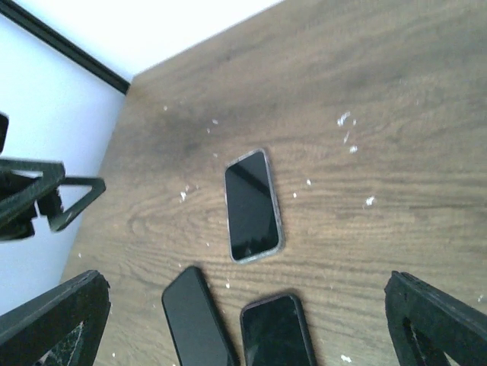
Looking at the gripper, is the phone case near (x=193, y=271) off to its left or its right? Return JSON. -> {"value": "left"}
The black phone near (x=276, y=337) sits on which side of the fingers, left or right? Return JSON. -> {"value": "right"}
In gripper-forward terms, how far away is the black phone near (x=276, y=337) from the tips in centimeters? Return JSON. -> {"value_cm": 13.8}
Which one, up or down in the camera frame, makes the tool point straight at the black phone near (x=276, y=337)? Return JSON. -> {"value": "down"}
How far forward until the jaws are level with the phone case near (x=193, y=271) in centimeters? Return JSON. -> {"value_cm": 24.5}
